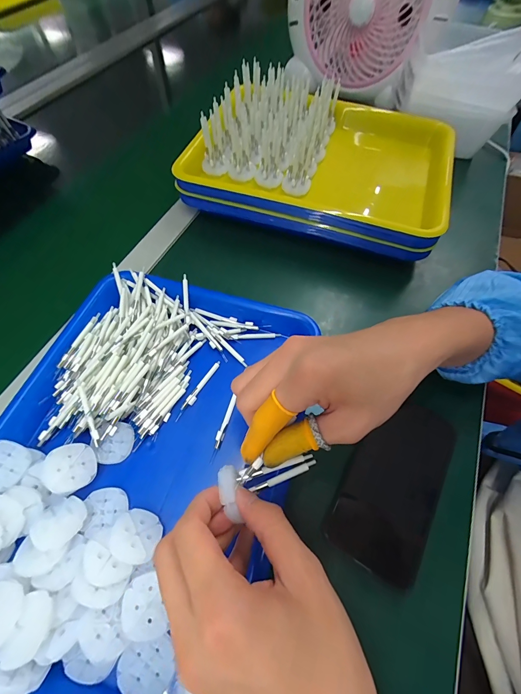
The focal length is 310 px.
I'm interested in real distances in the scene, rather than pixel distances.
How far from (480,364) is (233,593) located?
0.814ft

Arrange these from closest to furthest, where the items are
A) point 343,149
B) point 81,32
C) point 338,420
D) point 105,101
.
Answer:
point 338,420 → point 343,149 → point 81,32 → point 105,101

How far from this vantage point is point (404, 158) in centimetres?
46.0

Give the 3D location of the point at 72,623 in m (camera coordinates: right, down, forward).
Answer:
(-0.123, 0.180, 0.198)

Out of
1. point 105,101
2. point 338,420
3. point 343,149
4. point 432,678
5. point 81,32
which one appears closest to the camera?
point 338,420

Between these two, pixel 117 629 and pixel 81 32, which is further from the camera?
pixel 81 32

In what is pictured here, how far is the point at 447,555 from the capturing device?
0.854 feet

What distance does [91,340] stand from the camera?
0.299 meters

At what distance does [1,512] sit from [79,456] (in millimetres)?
57

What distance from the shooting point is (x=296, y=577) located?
16.1 centimetres

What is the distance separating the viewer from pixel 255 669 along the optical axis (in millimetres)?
124

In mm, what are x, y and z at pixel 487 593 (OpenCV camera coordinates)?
(218, 237, 290)

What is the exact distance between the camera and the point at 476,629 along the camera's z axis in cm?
28.7

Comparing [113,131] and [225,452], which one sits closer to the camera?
[225,452]

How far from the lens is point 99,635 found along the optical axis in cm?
19.4

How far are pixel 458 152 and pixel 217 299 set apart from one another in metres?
0.428

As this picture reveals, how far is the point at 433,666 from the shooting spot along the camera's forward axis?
0.226m

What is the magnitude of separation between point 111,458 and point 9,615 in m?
0.105

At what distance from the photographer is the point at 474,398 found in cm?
28.0

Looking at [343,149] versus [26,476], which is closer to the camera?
[26,476]

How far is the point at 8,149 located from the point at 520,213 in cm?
102.6

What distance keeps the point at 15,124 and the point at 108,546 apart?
62.9 cm

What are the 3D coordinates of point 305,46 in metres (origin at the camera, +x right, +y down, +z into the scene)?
(0.077, -0.508, 0.521)
